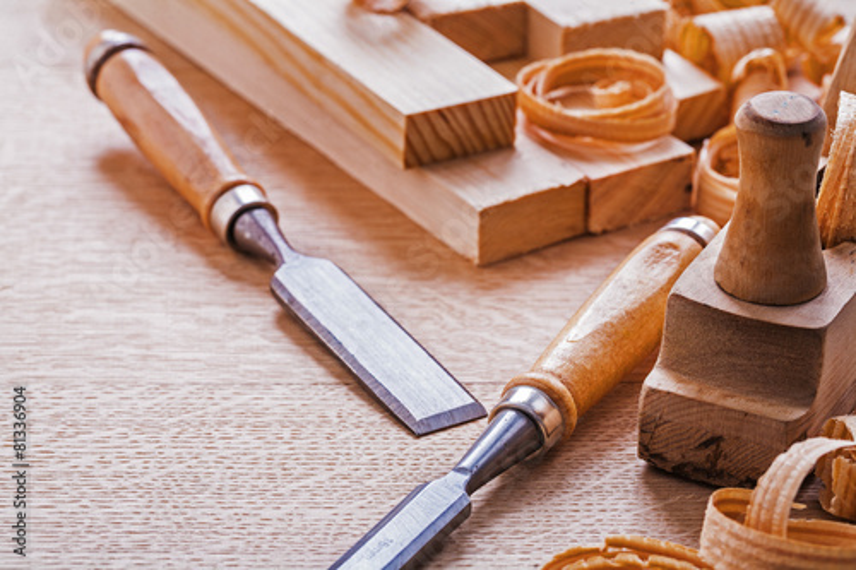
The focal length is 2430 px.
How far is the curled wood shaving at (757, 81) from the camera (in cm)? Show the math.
Opposite edges: (777, 50), (730, 121)
Physical size ≈ 3.7 cm
Size in the image = sqrt((777 - 730)^2 + (121 - 50)^2) = 85 px
Distance from the camera = focal length * physical size / size in the image = 2430 * 3.7 / 85 = 105.8 cm
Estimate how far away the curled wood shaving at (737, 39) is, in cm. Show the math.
Opposite edges: (689, 61), (772, 9)
Physical size ≈ 4.4 cm
Size in the image = sqrt((772 - 689)^2 + (61 - 9)^2) = 98 px
Distance from the camera = focal length * physical size / size in the image = 2430 * 4.4 / 98 = 109.1 cm
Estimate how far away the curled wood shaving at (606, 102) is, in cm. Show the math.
Opposite edges: (516, 85), (675, 101)
Physical size ≈ 6.9 cm
Size in the image = sqrt((675 - 516)^2 + (101 - 85)^2) = 160 px
Distance from the camera = focal length * physical size / size in the image = 2430 * 6.9 / 160 = 104.8 cm
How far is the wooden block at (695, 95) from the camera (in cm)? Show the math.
Opposite edges: (672, 50), (686, 141)
Physical size ≈ 4.1 cm
Size in the image = sqrt((686 - 672)^2 + (141 - 50)^2) = 92 px
Distance from the camera = focal length * physical size / size in the image = 2430 * 4.1 / 92 = 108.3 cm
